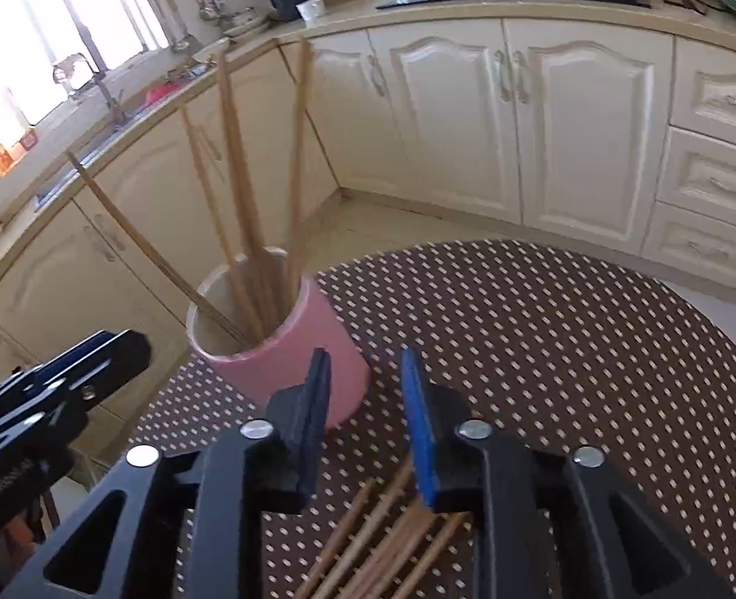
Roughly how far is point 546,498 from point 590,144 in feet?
3.12

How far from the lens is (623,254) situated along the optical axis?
94.1cm

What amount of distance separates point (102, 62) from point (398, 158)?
1343mm

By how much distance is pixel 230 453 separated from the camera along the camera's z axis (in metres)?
0.07

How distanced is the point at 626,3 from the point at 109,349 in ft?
3.21

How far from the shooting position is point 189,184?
102.9 cm

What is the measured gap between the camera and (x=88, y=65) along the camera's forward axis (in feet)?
2.92

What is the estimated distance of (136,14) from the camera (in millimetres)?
1054

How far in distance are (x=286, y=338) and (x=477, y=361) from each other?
5.53 inches

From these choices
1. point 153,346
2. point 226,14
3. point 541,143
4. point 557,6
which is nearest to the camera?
point 557,6

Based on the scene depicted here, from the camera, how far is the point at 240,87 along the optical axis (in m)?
1.03

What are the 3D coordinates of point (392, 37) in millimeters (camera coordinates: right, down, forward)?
(68, -700, 833)

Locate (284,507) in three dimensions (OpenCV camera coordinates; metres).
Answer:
(-0.017, 0.044, 0.070)

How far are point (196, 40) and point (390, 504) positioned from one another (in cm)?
182.7

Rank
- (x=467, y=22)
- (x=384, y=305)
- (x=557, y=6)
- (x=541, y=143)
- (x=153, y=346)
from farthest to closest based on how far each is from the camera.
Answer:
(x=153, y=346)
(x=541, y=143)
(x=467, y=22)
(x=557, y=6)
(x=384, y=305)

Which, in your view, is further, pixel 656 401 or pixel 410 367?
pixel 656 401

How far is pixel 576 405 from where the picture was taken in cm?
21.4

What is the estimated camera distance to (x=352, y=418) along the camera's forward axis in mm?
255

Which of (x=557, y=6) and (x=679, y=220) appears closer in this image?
(x=557, y=6)

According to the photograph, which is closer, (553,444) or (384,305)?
(553,444)

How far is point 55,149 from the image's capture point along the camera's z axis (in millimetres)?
1002

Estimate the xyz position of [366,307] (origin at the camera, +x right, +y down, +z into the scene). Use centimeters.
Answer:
(-0.2, 0.6, 31.4)

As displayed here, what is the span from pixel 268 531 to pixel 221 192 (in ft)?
3.68
